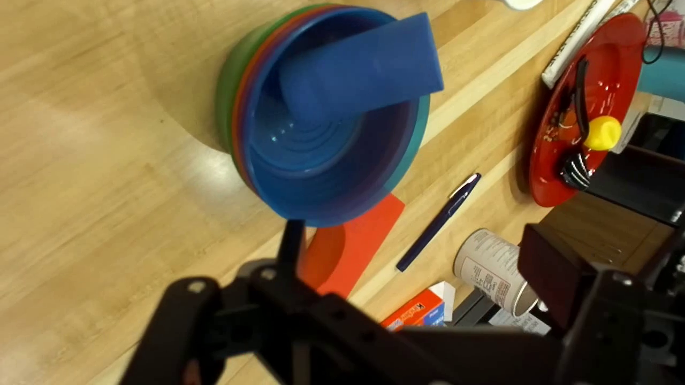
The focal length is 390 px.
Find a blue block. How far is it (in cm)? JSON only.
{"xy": [370, 69], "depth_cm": 18.7}
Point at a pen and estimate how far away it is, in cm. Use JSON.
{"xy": [440, 221], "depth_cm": 42.5}
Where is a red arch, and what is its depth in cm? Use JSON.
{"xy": [370, 240], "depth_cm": 30.9}
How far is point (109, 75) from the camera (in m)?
0.192
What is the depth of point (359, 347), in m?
0.080
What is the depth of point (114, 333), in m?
0.247
